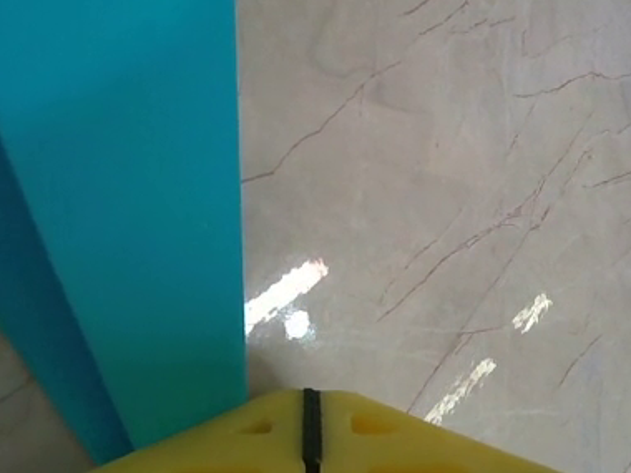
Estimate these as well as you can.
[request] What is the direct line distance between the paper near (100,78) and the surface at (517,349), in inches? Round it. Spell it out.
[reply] Four inches
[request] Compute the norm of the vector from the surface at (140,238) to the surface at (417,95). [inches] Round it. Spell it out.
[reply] Two inches
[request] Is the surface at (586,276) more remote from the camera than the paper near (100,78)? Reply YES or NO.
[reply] YES
